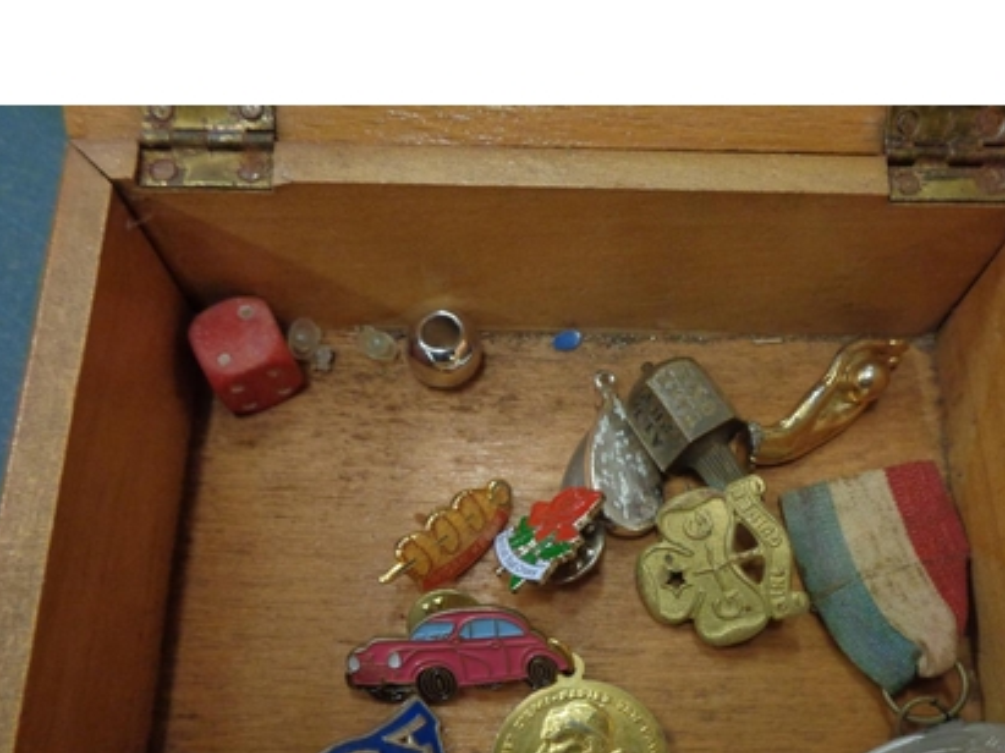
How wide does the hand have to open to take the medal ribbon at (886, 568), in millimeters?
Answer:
Something like 22 mm.
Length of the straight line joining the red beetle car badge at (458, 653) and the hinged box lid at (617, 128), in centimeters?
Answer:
Roughly 6.9 cm.
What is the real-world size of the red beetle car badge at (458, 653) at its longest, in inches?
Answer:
It's about 1.1 in long.
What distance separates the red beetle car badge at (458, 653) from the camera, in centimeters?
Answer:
Close to 18.2 cm.
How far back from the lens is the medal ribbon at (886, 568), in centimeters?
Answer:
About 18.9 cm from the camera.
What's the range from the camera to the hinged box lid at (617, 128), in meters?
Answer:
0.175 m.
